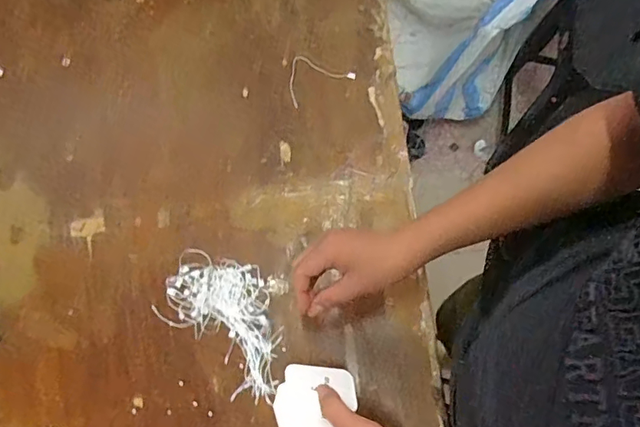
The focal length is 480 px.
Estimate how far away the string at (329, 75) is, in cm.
67.5
